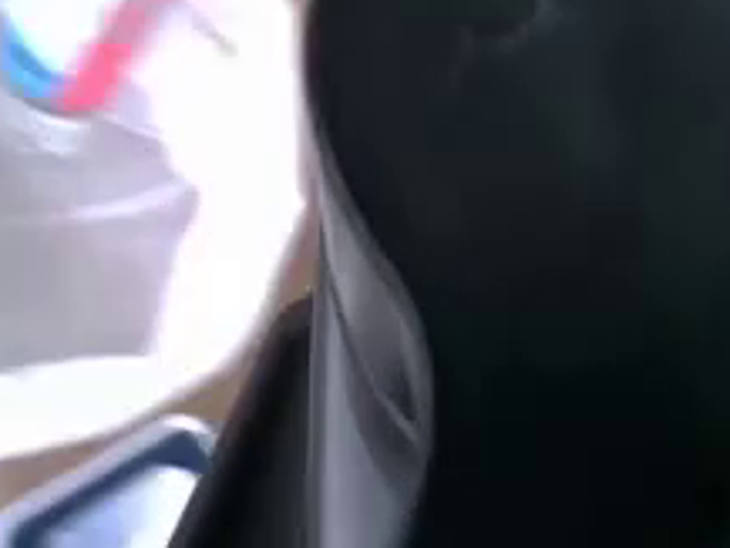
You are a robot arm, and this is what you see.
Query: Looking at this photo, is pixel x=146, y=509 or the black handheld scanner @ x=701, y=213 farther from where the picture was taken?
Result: Pixel x=146, y=509
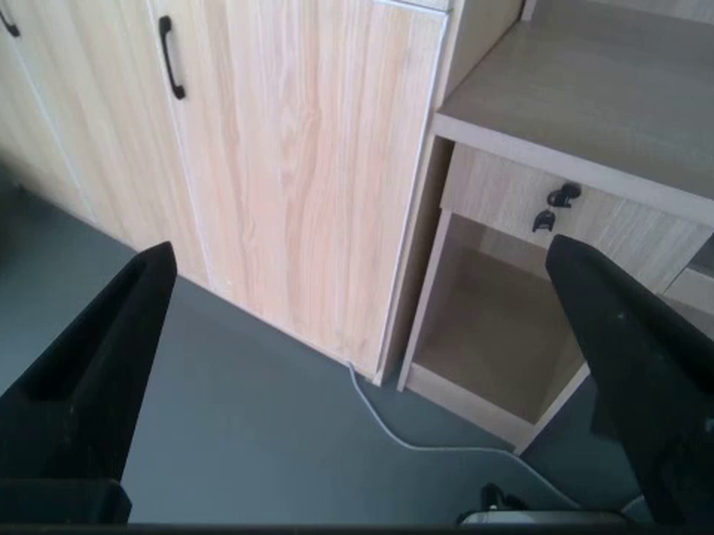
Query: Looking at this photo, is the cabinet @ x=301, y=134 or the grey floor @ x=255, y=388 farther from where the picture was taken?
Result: The grey floor
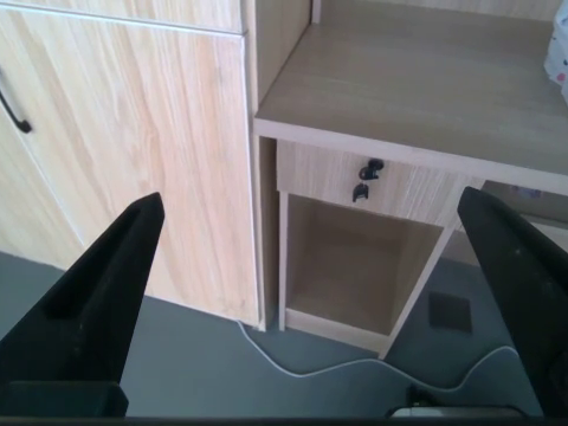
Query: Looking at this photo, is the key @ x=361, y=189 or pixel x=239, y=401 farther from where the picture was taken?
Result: Pixel x=239, y=401
